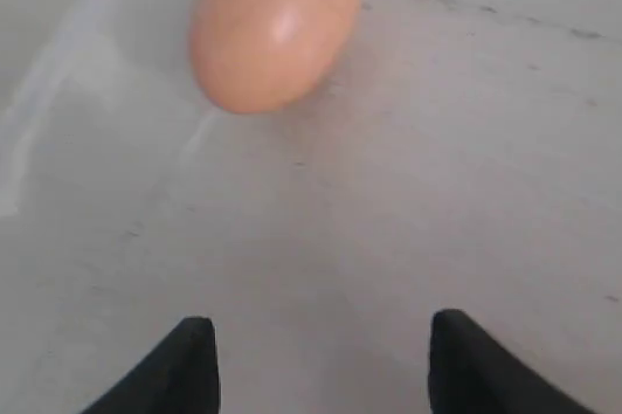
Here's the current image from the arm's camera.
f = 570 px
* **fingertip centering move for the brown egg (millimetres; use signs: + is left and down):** [10, -69]
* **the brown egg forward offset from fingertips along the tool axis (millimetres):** 55
